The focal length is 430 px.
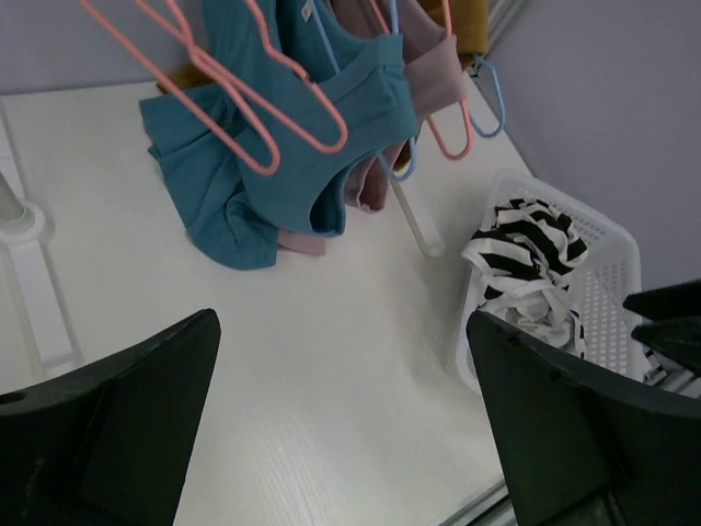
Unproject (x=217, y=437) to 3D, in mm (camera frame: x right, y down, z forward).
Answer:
(-149, 189, 471)

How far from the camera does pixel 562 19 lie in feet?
2.475

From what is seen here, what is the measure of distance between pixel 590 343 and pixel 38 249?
745mm

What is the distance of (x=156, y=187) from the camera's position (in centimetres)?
56.4

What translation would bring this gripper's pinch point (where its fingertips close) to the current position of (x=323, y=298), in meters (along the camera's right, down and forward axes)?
(-0.036, 0.023, 0.428)

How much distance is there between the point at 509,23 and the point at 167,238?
768 millimetres

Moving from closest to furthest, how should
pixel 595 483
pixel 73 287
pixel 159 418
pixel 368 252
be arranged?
pixel 595 483, pixel 159 418, pixel 73 287, pixel 368 252

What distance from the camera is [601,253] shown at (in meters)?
0.691

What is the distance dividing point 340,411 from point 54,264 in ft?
1.236

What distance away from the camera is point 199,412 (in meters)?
0.130

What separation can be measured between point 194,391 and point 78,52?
60.3 cm

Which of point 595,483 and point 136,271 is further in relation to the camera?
point 136,271

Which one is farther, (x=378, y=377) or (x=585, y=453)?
(x=378, y=377)

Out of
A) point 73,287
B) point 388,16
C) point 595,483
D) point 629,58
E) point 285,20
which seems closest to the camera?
point 595,483

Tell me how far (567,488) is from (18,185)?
0.611m

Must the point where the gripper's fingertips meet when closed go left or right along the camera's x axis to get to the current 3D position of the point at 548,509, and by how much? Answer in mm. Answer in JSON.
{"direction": "right", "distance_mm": 45}

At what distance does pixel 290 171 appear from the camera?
447mm

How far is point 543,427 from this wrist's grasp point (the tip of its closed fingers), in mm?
73

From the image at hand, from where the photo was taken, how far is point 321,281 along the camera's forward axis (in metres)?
0.586

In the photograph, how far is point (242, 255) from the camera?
0.555 metres

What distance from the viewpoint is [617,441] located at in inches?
2.70

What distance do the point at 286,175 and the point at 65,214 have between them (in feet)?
0.938

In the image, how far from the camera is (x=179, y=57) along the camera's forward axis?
615mm

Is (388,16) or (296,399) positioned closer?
(388,16)

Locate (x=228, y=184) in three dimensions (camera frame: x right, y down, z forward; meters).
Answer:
(-0.165, -0.110, 0.570)

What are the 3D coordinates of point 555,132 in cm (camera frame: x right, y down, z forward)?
(39.9, -26.4, 82.9)

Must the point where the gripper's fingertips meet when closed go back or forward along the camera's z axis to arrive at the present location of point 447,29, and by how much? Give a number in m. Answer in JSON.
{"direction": "forward", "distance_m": 0.160}
